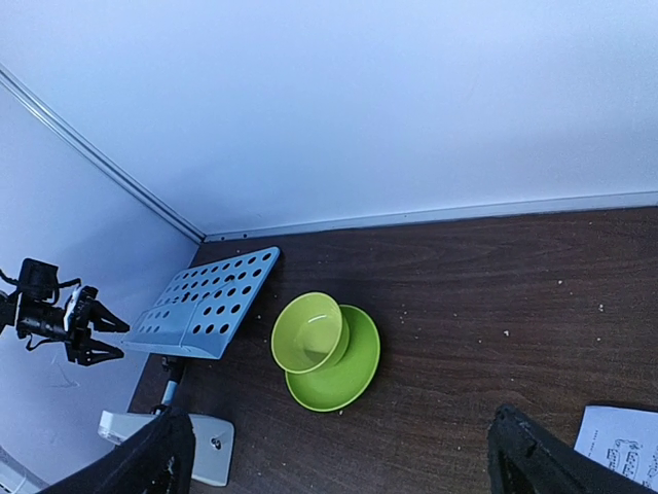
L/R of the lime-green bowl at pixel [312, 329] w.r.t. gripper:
Left
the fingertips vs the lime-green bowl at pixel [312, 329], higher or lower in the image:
Lower
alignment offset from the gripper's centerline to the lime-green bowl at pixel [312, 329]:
Left 1 inch, then down 9 inches
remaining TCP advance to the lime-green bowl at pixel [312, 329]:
13 inches
